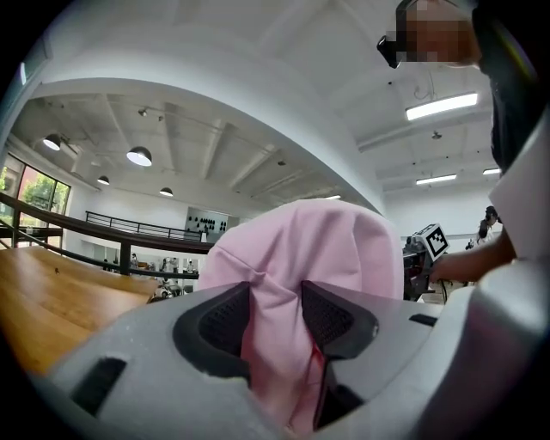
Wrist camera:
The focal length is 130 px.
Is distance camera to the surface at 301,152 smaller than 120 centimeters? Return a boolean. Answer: False
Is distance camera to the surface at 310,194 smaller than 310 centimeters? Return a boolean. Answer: False
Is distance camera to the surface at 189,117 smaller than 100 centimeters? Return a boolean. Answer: False
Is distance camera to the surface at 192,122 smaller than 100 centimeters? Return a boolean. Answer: False
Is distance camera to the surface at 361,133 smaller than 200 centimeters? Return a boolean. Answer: False
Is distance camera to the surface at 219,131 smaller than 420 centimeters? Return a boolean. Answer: True
